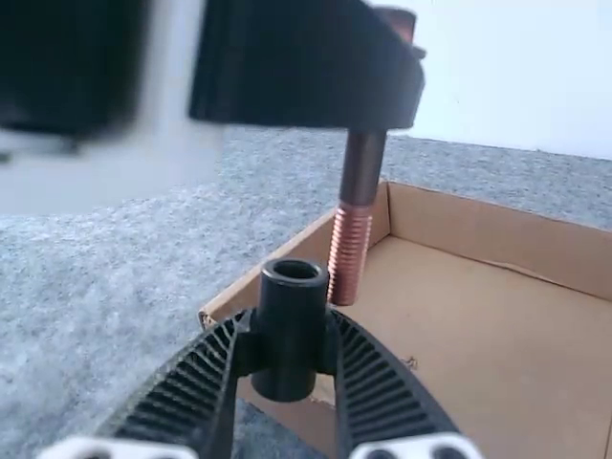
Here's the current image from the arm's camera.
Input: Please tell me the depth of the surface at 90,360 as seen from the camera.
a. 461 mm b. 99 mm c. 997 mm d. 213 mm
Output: d.
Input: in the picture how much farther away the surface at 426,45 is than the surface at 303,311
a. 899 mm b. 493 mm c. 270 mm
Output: c.
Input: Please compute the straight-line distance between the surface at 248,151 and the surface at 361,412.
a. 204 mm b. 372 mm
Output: b.
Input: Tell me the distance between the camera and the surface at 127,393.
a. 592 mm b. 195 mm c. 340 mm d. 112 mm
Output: b.
